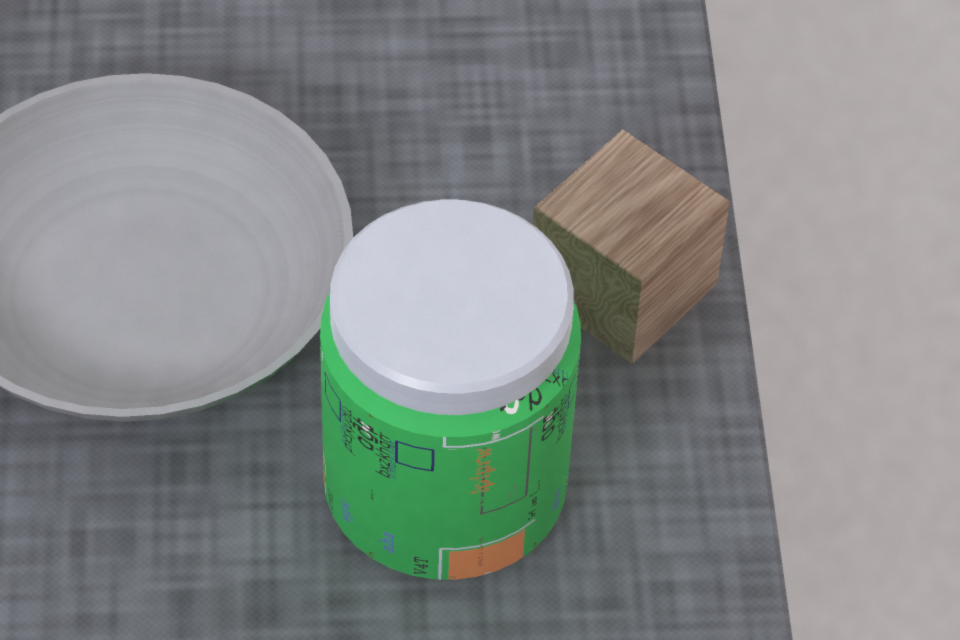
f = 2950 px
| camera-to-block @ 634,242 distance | 38.4 inches. |
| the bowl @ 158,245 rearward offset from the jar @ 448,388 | 6.2 inches. |
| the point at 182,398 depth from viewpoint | 38.4 inches. |
